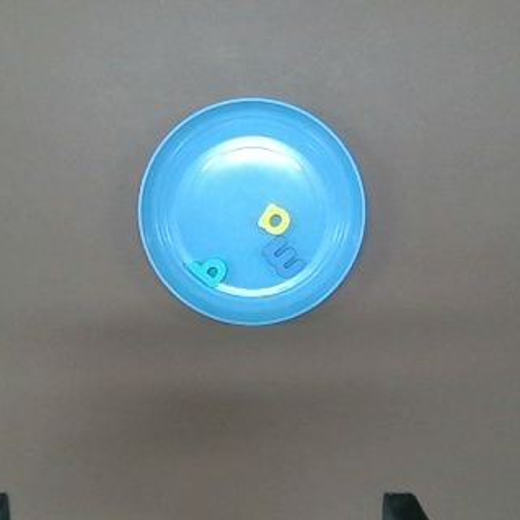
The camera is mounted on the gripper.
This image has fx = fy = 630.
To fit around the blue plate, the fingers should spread 19.6 centimetres.
